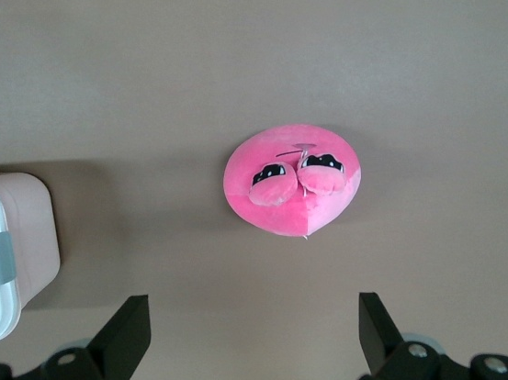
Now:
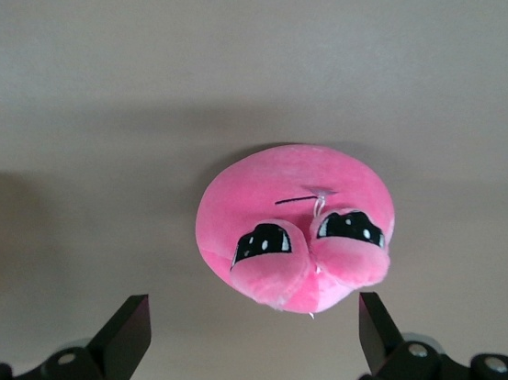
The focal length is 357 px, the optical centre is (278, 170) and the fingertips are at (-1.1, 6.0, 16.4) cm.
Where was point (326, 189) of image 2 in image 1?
[308, 145]
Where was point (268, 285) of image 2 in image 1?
[272, 193]
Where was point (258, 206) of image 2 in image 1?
[265, 158]
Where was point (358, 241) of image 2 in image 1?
[326, 167]
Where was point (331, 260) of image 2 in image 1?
[309, 178]
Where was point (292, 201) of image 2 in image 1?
[286, 154]
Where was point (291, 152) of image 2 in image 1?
[286, 127]
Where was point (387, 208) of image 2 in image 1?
[353, 161]
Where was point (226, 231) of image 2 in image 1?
[245, 177]
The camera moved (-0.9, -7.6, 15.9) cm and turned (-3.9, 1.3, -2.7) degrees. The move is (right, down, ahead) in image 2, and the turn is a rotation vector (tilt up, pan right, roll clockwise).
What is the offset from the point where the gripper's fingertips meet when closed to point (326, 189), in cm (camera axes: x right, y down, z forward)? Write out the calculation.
In image 1: (308, 145)
Lens distortion: small
Without the rotation = (308, 145) rotated by (3.9, -1.3, 2.7) degrees = (302, 122)
Shift in y = 122 − 189 = -67 px
Pixels from centre = 122 − 170 = -48 px
Depth = (focal length × move down − pixels from centre × move ahead) ÷ shift = (357 × (-7.6) − (-48) × 15.9) ÷ (-67) = (-2713.2 − (-763.2)) ÷ (-67) = -1950 ÷ (-67) = 29.1 cm
Right of the camera = (x − centre x) × depth ÷ focal length = (326 − 278) × 29.1 ÷ 357 = 3.9 cm
Down from the camera = (y − centre y) × depth ÷ focal length = (189 − 170) × 29.1 ÷ 357 = 1.5 cm
From the fingertips = (right, down, depth) − fingertips = (3.9, 1.5, 29.1) − (-1.1, 6.0, 16.4) = (5.0, -4.5, 12.7) cm
Would the fingertips close on that exact spot? no
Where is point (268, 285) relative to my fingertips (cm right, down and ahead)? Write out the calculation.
In image 1: (272, 193)
Lens distortion: small
Without the rotation = (272, 193) rotated by (3.9, -1.3, 2.7) degrees = (263, 168)
Shift in y = 168 − 285 = -117 px
Pixels from centre = 168 − 170 = -2 px
Depth = (focal length × move down − pixels from centre × move ahead) ÷ shift = (357 × (-7.6) − (-2) × 15.9) ÷ (-117) = (-2713.2 − (-31.8)) ÷ (-117) = -2681.4 ÷ (-117) = 22.9 cm
Right of the camera = (x − centre x) × depth ÷ focal length = (268 − 278) × 22.9 ÷ 357 = -0.6 cm
Down from the camera = (y − centre y) × depth ÷ focal length = (285 − 170) × 22.9 ÷ 357 = 7.4 cm
From the fingertips = (right, down, depth) − fingertips = (-0.6, 7.4, 22.9) − (-1.1, 6.0, 16.4) = (0.5, 1.4, 6.5) cm
Would the fingertips close on that exact spot? no
